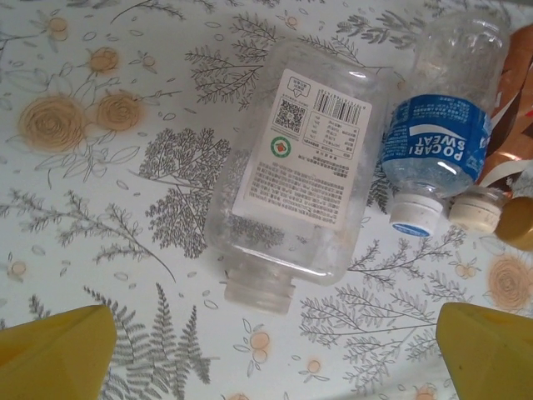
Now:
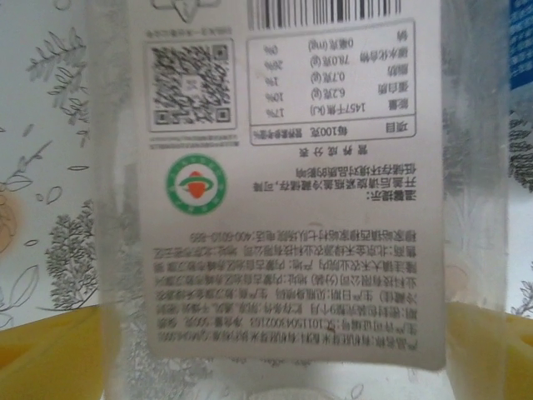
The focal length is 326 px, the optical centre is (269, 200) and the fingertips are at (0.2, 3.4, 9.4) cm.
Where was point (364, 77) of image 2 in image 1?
[341, 137]
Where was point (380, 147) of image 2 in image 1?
[340, 159]
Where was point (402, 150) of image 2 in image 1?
[346, 162]
